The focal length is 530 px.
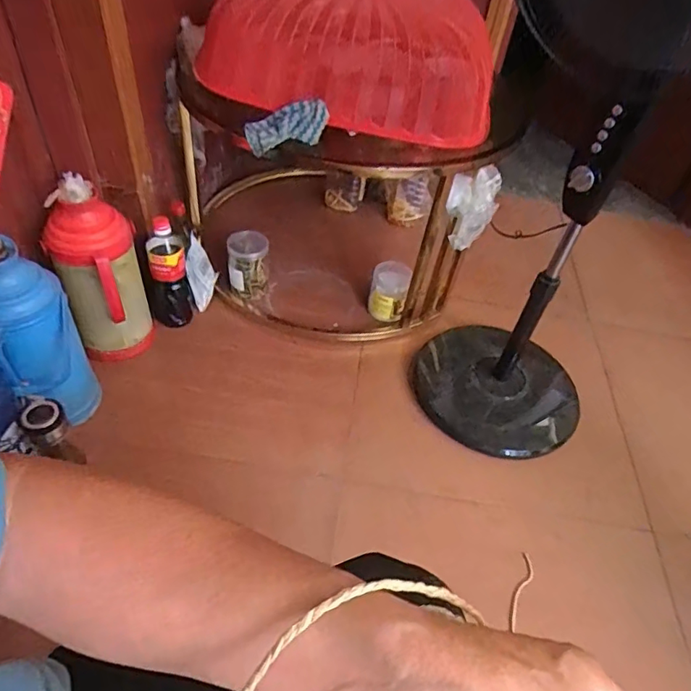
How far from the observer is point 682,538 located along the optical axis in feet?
3.19

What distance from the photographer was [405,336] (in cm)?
127.2

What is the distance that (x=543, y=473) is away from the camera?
103.4cm

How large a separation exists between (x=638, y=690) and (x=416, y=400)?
0.62m

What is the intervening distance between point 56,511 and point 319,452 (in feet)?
2.55

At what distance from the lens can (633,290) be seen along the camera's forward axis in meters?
1.46

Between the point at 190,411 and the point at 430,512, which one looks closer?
the point at 430,512

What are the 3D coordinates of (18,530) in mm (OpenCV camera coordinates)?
(-163, 92, 263)

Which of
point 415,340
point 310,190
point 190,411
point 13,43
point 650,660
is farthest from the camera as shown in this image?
point 310,190

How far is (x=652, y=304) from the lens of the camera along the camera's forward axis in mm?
1442

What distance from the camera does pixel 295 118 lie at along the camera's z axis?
0.95 m

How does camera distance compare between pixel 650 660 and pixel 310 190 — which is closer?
pixel 650 660

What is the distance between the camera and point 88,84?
2.869 ft

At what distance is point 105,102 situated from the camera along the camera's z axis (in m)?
0.92

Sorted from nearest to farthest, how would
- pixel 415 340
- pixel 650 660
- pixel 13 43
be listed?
pixel 13 43 < pixel 650 660 < pixel 415 340

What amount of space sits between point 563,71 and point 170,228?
87.9cm

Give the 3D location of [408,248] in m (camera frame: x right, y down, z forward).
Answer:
(0.191, -0.292, 1.589)

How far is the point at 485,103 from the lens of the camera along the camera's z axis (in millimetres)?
1028

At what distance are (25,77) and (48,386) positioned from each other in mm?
506

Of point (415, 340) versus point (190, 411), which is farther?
point (415, 340)

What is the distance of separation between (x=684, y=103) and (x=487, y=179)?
0.97 m

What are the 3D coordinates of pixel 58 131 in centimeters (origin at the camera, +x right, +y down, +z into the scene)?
(-54.5, -40.6, 100.0)
